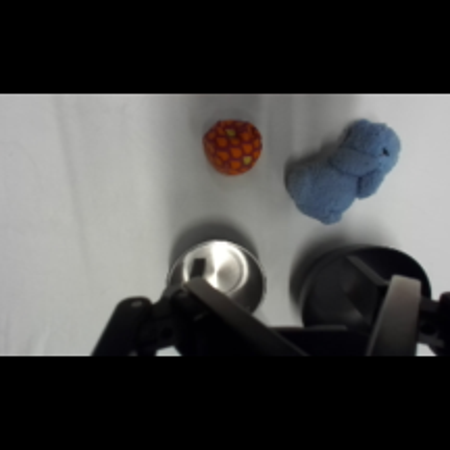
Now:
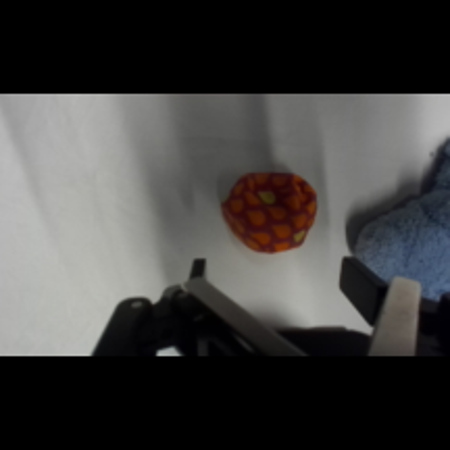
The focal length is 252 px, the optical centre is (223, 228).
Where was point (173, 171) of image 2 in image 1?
[175, 114]
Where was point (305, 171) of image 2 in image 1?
[261, 128]
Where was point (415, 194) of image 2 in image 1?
[331, 155]
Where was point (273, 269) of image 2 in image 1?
[233, 193]
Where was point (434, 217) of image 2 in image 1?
[331, 162]
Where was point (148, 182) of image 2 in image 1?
[158, 118]
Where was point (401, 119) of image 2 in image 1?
[326, 103]
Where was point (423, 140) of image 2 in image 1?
[339, 119]
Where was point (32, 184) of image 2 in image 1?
[81, 107]
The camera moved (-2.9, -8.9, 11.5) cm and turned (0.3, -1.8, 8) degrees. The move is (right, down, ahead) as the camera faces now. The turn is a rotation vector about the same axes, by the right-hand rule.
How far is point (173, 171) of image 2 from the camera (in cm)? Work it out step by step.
In image 1: (175, 114)
Lens distortion: small
Corrected for the turn = (175, 114) rotated by (-0.3, 1.8, -8) degrees = (168, 123)
Shift in y = 123 - 171 = -48 px
Pixels from centre = 123 - 228 = -105 px
Depth = (focal length * move down - pixels from centre * move ahead) / shift = (252 * (-8.9) - (-105) * 11.5) / (-48) = (-2242.8 - (-1207.5)) / (-48) = -1035.3 / (-48) = 21.6 cm
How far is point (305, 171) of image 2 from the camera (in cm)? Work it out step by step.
In image 1: (261, 128)
Lens distortion: small
Corrected for the turn = (261, 128) rotated by (-0.3, 1.8, -8) degrees = (255, 124)
Shift in x = 255 - 305 = -50 px
Pixels from centre = 255 - 223 = 32 px
Depth = (focal length * move right - pixels from centre * move ahead) / shift = (252 * (-2.9) - 32 * 11.5) / (-50) = (-730.8 - 368) / (-50) = -1098.8 / (-50) = 22.0 cm
